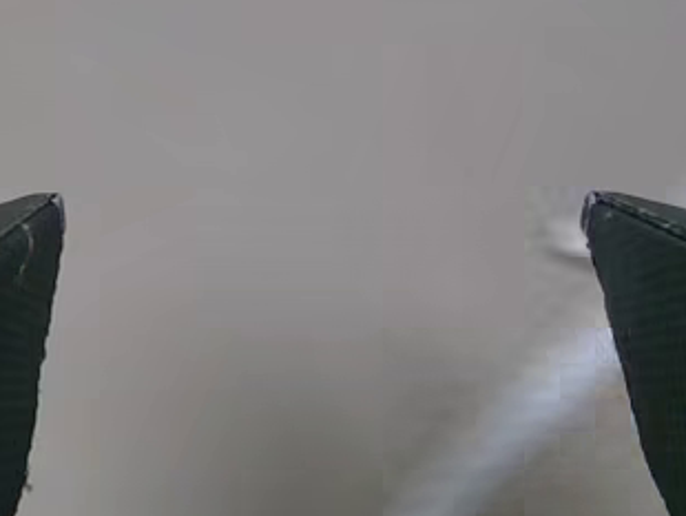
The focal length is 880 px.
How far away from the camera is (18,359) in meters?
0.083

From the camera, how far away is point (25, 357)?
85mm

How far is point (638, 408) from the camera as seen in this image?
0.098 m

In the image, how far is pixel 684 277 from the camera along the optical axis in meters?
0.085
